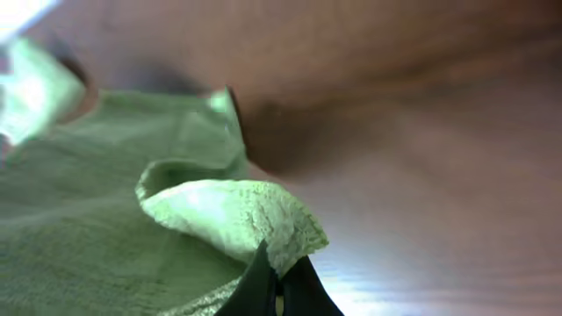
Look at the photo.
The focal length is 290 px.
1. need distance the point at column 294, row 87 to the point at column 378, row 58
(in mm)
approx 81 millimetres
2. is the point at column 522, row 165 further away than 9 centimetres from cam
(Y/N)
Y
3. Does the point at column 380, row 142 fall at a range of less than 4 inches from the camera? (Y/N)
N
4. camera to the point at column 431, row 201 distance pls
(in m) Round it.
0.23 metres, roughly.
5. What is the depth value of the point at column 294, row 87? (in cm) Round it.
Somewhere near 28 centimetres.
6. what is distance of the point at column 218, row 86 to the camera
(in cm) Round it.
The depth is 32 centimetres.
